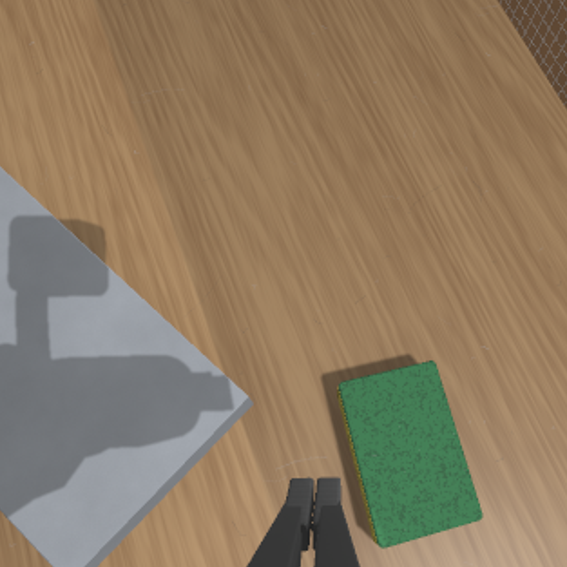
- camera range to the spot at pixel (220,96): 42.9 cm
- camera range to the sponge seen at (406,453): 28.2 cm
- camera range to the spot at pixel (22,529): 27.9 cm
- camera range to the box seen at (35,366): 31.6 cm
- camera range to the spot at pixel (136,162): 40.7 cm
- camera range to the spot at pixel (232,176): 39.9 cm
